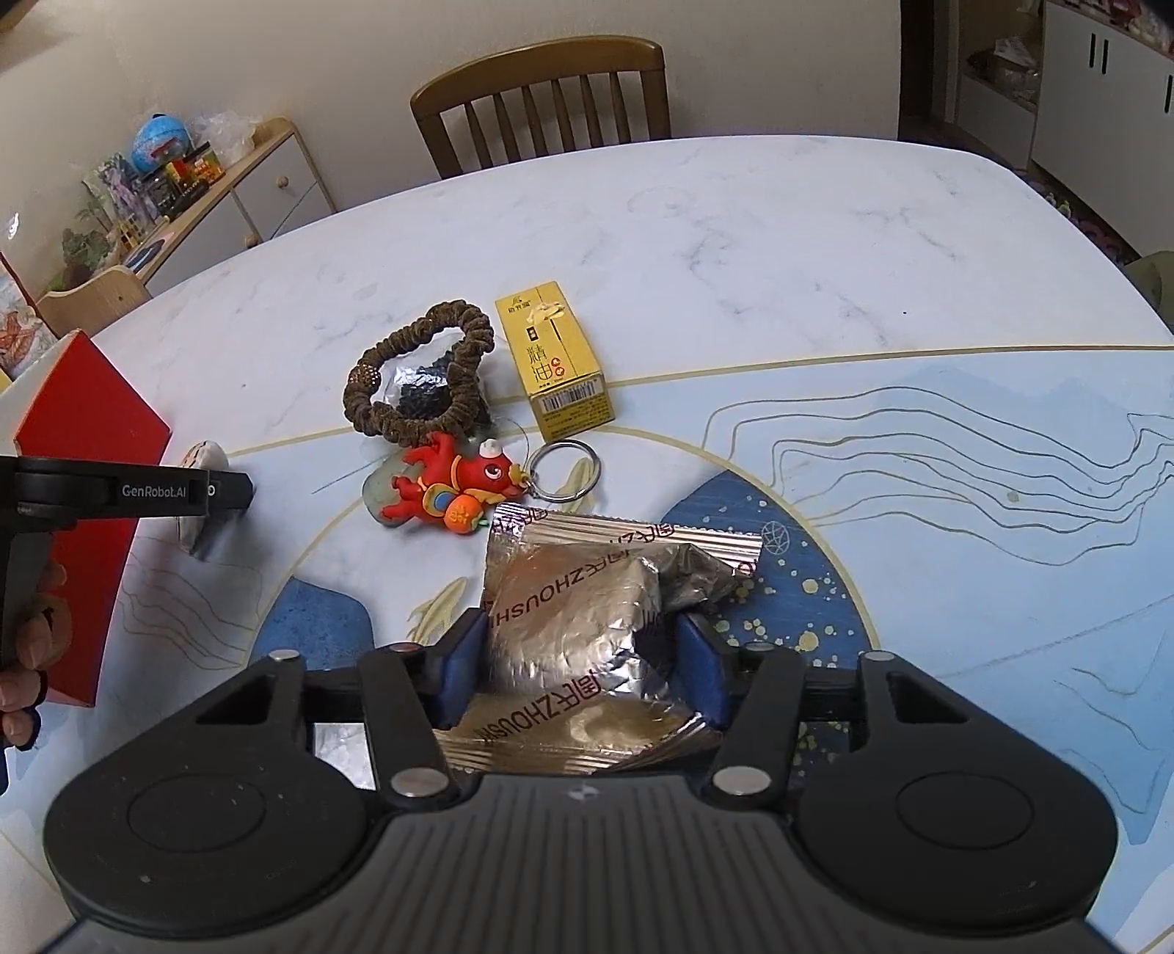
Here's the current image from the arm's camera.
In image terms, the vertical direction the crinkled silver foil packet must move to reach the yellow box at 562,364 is up.
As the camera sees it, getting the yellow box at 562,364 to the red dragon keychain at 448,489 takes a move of 4.2 cm left, 4.9 cm down and 0.8 cm back.
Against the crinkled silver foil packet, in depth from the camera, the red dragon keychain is farther.
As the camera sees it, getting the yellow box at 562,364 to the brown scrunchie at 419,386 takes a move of 6.2 cm left, 0.5 cm down and 1.5 cm forward.
